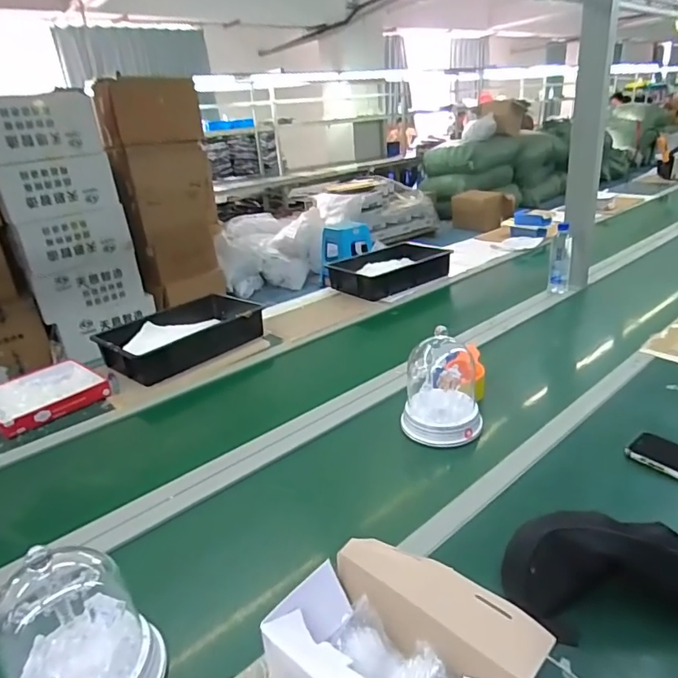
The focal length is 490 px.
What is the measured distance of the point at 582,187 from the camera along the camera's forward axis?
145.7cm

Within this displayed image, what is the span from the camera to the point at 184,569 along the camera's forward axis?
81.4 cm

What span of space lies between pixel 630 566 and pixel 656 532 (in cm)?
8.8

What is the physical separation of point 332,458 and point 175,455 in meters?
0.55

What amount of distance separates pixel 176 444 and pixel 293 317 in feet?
1.86

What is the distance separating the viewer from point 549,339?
5.111 feet

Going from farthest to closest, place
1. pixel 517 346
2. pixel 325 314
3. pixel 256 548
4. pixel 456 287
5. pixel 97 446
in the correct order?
1. pixel 456 287
2. pixel 325 314
3. pixel 517 346
4. pixel 97 446
5. pixel 256 548

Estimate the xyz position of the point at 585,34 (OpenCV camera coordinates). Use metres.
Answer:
(0.661, -0.815, 1.324)

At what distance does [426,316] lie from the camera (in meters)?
1.65

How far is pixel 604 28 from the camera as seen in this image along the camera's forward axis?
1.29 meters

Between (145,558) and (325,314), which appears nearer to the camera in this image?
(145,558)

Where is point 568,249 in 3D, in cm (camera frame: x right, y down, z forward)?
(71.3, -27.9, 153.5)

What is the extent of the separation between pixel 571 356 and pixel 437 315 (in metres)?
0.45

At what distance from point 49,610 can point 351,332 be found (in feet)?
3.68

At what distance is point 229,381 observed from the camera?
1.39 meters

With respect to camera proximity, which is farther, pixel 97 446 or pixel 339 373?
pixel 339 373

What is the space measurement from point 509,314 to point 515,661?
1094 millimetres

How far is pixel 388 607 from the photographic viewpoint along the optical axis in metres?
0.53

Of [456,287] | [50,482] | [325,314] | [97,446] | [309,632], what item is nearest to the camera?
[309,632]

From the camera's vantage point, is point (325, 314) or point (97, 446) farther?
point (325, 314)

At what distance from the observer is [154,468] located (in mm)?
1252

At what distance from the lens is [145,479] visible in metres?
1.23

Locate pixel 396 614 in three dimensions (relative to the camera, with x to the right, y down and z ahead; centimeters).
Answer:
(6.1, 29.5, 52.9)
